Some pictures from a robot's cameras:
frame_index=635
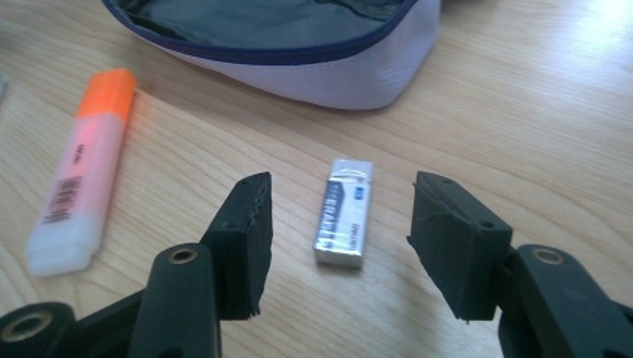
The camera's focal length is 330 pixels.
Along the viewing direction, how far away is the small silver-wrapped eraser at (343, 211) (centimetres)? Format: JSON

{"result_cm": 12.3}

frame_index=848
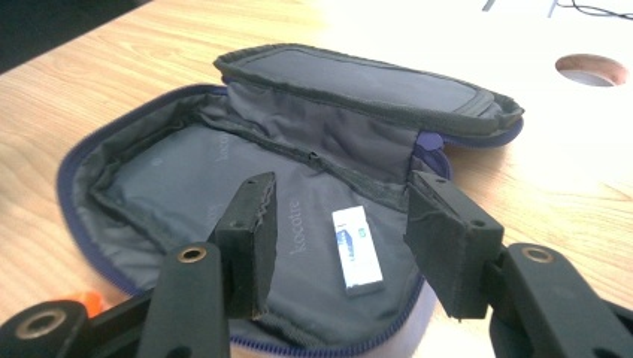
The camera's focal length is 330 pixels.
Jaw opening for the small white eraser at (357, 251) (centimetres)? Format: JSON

{"result_cm": 1.6}

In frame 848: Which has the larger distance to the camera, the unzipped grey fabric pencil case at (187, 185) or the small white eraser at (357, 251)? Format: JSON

{"result": "unzipped grey fabric pencil case"}

